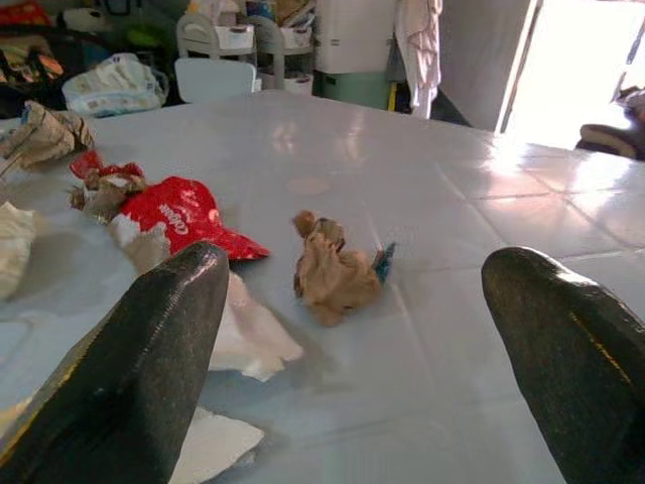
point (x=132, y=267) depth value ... 298 millimetres.
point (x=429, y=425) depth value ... 200 millimetres.
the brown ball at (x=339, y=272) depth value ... 252 millimetres.
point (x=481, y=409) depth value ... 209 millimetres.
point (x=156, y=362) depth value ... 62 millimetres.
